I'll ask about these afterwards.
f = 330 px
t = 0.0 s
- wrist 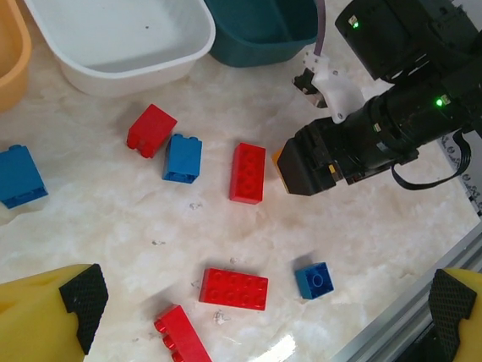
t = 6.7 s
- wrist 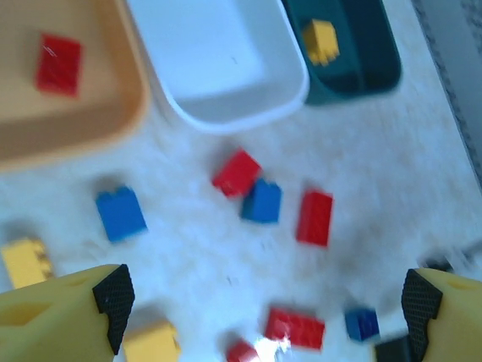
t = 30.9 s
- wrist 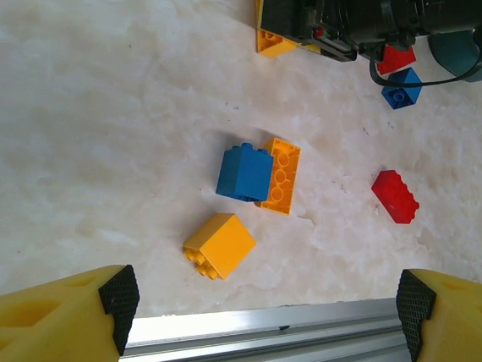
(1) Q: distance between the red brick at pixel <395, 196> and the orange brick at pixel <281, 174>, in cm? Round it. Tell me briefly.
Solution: About 17cm, straight-line.
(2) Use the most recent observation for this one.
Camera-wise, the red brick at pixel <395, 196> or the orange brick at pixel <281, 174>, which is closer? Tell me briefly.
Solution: The nearer one is the orange brick.
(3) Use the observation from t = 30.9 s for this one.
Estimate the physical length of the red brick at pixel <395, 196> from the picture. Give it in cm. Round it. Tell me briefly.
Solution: 7cm or so.
